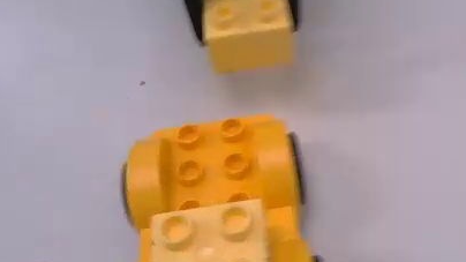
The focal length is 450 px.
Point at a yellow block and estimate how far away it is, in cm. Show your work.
Position in the image: (247, 16)
Opposite edges: (204, 29), (290, 17)
Span in the image = √((290 - 204)² + (29 - 17)²) = 87 px
True span ≈ 3.3 cm
Distance = focal length · true span / span in the image = 450 · 3.3 / 87 = 17.1 cm
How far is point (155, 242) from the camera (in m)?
0.13
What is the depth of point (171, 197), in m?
0.15
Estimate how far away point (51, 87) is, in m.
0.23
